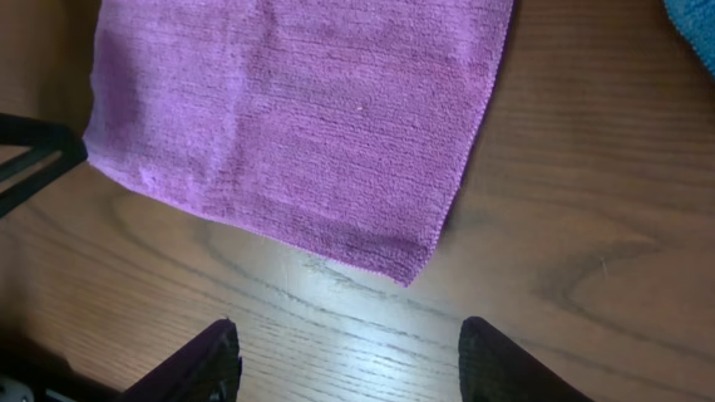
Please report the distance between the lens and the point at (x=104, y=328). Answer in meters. 0.340
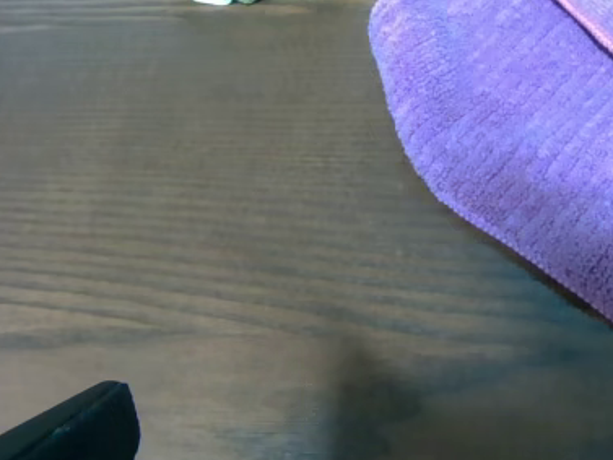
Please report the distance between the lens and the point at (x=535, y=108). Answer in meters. 0.216
